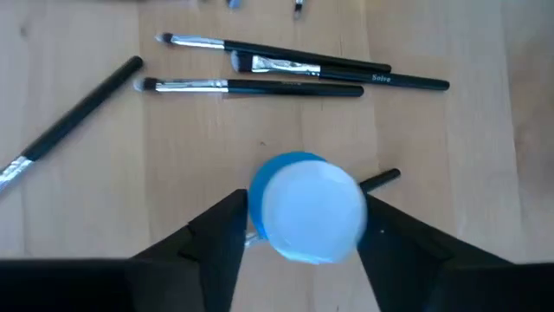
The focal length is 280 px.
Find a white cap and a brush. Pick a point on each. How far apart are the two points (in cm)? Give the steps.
White cap: pixel (314, 207), depth ≈ 7.8 cm
Brush: pixel (248, 63), depth ≈ 16.8 cm
Offset in the image plane ≈ 7.4 cm
Depth offset = 16.8 - 7.8 = 9.0 cm
Total distance = √(offset in the image plane² + depth offset²) = √(7.4² + 9.0²) = 11.7 cm
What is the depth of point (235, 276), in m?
0.088
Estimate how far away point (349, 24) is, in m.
0.178
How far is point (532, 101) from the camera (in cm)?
18.5
